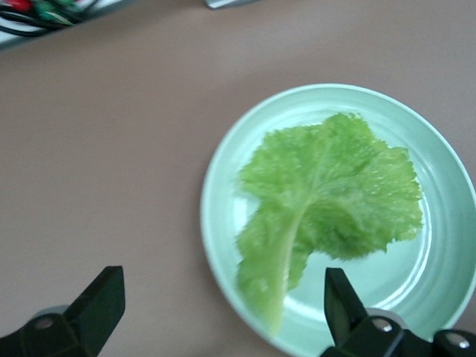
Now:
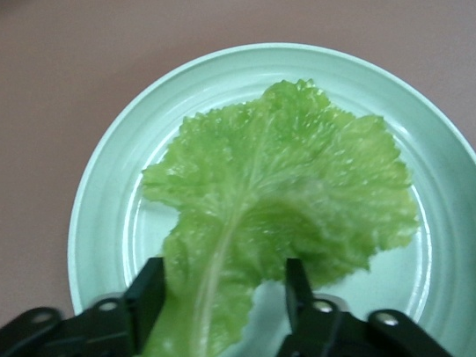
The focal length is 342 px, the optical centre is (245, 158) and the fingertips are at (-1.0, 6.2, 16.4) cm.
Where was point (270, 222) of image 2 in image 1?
[323, 213]
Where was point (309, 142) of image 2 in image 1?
[352, 159]
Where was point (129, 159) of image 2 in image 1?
[231, 160]
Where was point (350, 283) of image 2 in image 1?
[372, 258]
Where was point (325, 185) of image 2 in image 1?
[363, 193]
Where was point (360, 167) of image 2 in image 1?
[387, 183]
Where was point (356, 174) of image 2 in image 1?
[384, 187]
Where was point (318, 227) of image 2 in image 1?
[356, 221]
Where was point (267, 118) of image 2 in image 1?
[327, 141]
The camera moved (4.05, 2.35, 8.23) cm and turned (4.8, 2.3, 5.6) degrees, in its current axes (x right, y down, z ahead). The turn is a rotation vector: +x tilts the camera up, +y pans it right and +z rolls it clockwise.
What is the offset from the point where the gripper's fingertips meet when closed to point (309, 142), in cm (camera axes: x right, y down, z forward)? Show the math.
In image 1: (352, 159)
Lens distortion: small
Without the rotation = (352, 159) rotated by (-4.8, -2.3, -5.6) degrees = (338, 178)
Shift in y = 178 - 142 = 36 px
Pixels from centre = 178 - 158 = 20 px
Depth = (focal length · move down - pixels from centre · move ahead) / shift = (342 · 2.35 - 20 · 8.23) / 36 = (803.7 - 164.6) / 36 = 639.1 / 36 = 17.8 cm
Right of the camera = (x - centre x) · depth / focal length = (309 - 245) · 17.8 / 342 = 3.3 cm
Down from the camera = (y - centre y) · depth / focal length = (142 - 158) · 17.8 / 342 = -0.8 cm
Offset = (right, down, depth) - fingertips = (3.3, -0.8, 17.8) - (-1.0, 6.2, 16.4) = (4.3, -7.0, 1.4) cm
If I closed now, would that point be between the fingertips? no
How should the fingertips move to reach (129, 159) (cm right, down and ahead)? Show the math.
In image 1: (231, 160)
Lens distortion: small
Without the rotation = (231, 160) rotated by (-4.8, -2.3, -5.6) degrees = (219, 191)
Shift in x = 219 - 129 = 90 px
Pixels from centre = 219 - 245 = -26 px
Depth = (focal length · move right - pixels from centre · move ahead) / shift = (342 · 4.05 - (-26) · 8.23) / 90 = (1385.1 - (-213.98)) / 90 = 1599.08 / 90 = 17.8 cm
Right of the camera = (x - centre x) · depth / focal length = (129 - 245) · 17.8 / 342 = -6.0 cm
Down from the camera = (y - centre y) · depth / focal length = (159 - 158) · 17.8 / 342 = 0.1 cm
Offset = (right, down, depth) - fingertips = (-6.0, 0.1, 17.8) - (-1.0, 6.2, 16.4) = (-5.0, -6.1, 1.4) cm
If I closed now, would that point be between the fingertips? no
